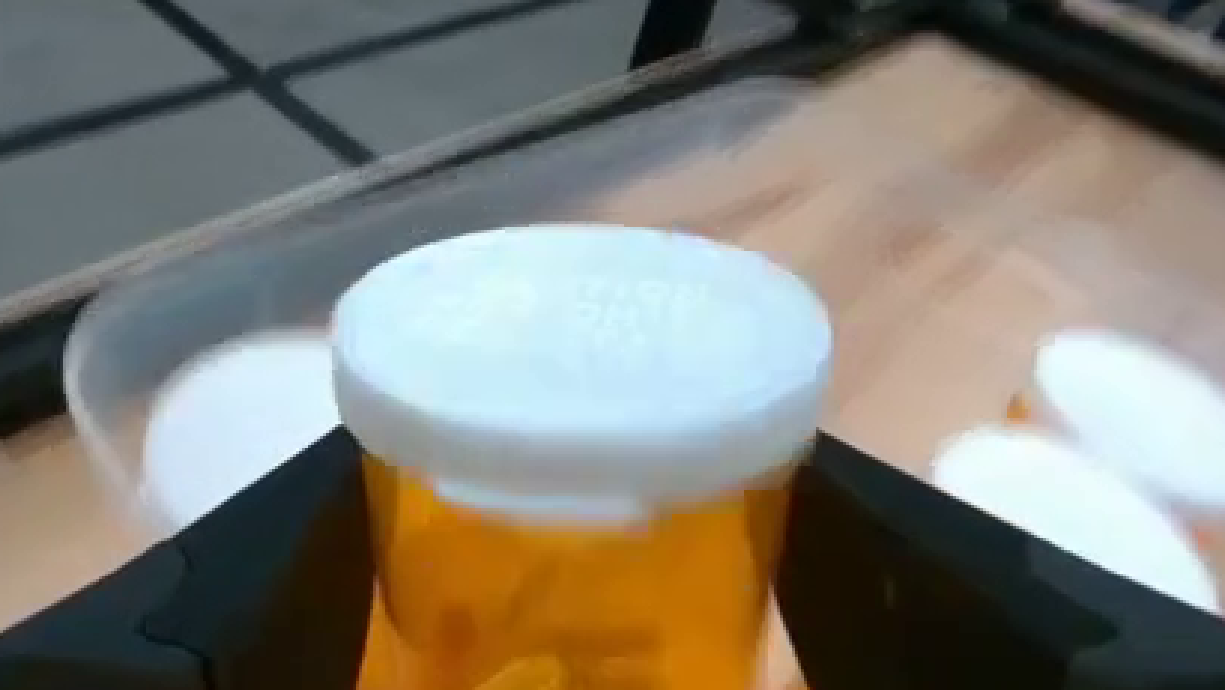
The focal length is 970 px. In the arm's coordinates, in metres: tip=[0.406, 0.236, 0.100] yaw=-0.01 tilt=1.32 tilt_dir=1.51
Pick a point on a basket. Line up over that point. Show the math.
Basket: at (123, 359)
Going straight down, the gripper lands at: (578, 466)
Error right in the image ≈ -0.084 m
Error up in the image ≈ 0.102 m
Image right, in the arm's axes = (cos(yaw), sin(yaw)) = (cos(-0.01), sin(-0.01)) = (1.000, -0.010)
Image up, in the arm's axes = (-sin(yaw), cos(yaw)) = (0.010, 1.000)
Move = error right · image right + error up · image up = -0.084 · (1.000, -0.010) + 0.102 · (0.010, 1.000) = (-0.083, 0.103) m
New position = tip + move = (0.406, 0.236) + (-0.083, 0.103) = (0.323, 0.339) m
Distance to move = √((-0.083)² + 0.103²) = 0.132 m
Already lined up (within 0.02 m)? 0.132 ≥ 0.02, so no
